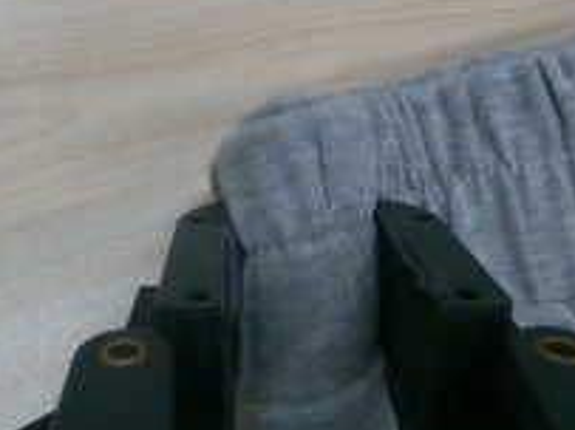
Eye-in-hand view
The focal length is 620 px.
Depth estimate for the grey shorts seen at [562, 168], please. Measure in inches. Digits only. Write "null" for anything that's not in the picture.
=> 6
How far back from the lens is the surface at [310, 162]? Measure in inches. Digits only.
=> 4
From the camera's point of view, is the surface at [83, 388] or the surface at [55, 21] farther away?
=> surface at [55, 21]
